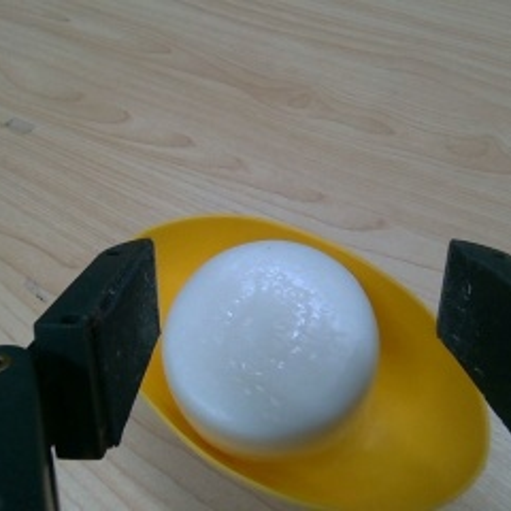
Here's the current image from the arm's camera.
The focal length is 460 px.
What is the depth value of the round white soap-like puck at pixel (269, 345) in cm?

13.0 centimeters.

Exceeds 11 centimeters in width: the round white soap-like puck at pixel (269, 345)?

Nope.

